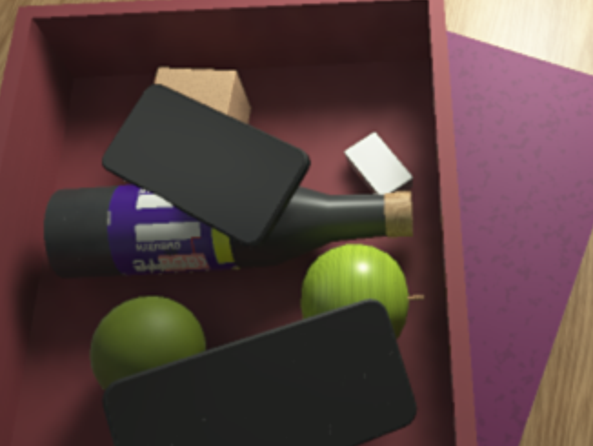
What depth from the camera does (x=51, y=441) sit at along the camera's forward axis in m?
0.558

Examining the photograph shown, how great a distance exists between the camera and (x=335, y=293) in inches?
19.31

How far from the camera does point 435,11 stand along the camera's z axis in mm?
566

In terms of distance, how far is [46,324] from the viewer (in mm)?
593

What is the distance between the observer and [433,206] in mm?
581

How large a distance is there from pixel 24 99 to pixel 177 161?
12.4 centimetres

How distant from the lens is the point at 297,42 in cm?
62.6

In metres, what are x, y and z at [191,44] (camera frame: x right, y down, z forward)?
(-0.076, -0.133, 0.635)

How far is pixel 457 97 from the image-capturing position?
620 millimetres

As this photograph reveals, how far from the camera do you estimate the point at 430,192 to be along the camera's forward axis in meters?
0.586

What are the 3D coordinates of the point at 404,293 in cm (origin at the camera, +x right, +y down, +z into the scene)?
(6.7, 4.4, 50.6)
